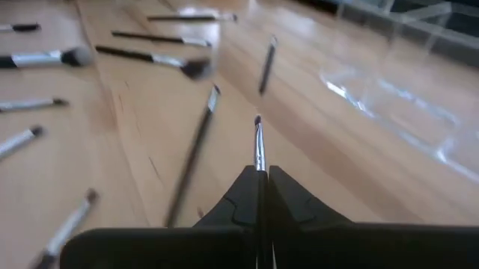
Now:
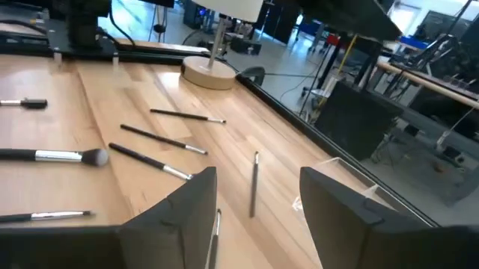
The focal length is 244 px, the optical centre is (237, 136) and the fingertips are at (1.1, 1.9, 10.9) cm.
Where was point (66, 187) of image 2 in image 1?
[45, 85]
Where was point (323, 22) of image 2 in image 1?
out of view
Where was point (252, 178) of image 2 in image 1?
[266, 59]
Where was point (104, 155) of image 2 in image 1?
[86, 54]
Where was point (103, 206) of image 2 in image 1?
[81, 97]
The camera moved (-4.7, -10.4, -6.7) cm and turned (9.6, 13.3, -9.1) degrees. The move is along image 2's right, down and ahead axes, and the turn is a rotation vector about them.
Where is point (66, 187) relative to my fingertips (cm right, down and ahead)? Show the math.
In image 1: (45, 85)
Lens distortion: small
With the camera's turn undone = (45, 85) rotated by (-9.6, -13.3, 9.1) degrees = (-48, 79)
Disparity in x = -48 - 66 = -114 px
Pixels from centre = -48 - 237 = -285 px
Depth = (focal length * move right - pixels from centre * move ahead) / disparity = (244 * (-4.7) - (-285) * (-6.7)) / (-114) = (-1146.8 - 1909.5) / (-114) = -3056.3 / (-114) = 26.8 cm
Right of the camera ~ -19.0 cm
Down from the camera ~ 5.8 cm
From the fingertips = (right, down, depth) - fingertips = (-19.0, 5.8, 26.8) - (1.1, 1.9, 10.9) = (-20.1, 3.9, 15.9) cm
Between the fingers? no
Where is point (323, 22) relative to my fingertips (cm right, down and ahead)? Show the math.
In image 1: out of view, so can't triangulate
Estimated depth ~ 22.7 cm
Right of the camera ~ 8.1 cm
Down from the camera ~ -10.8 cm
From the fingertips = (right, down, depth) - fingertips = (8.1, -10.8, 22.7) - (1.1, 1.9, 10.9) = (7.0, -12.7, 11.8) cm
Between the fingers? no
